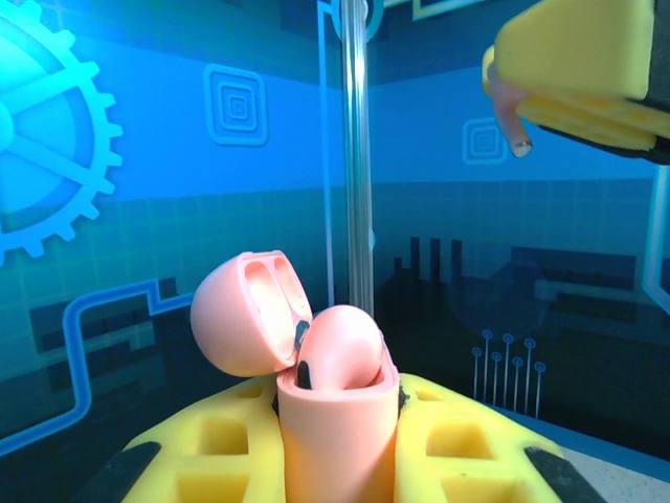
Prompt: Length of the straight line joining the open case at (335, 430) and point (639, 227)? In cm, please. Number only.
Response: 67.1

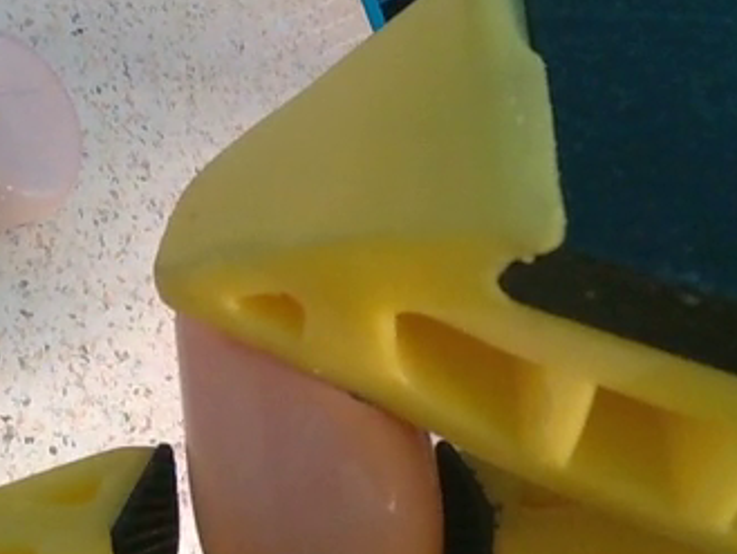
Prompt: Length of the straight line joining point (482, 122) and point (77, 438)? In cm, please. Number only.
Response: 18.4

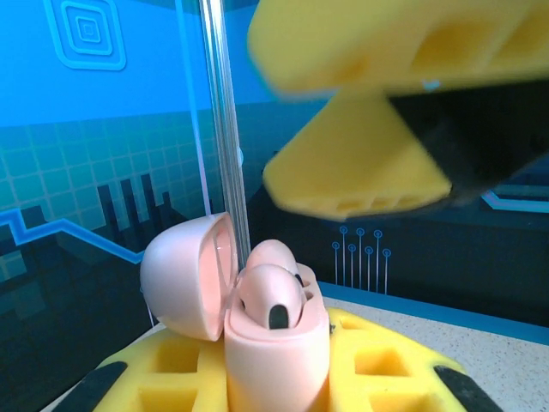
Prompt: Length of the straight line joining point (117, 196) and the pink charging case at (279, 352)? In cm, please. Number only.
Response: 59.0

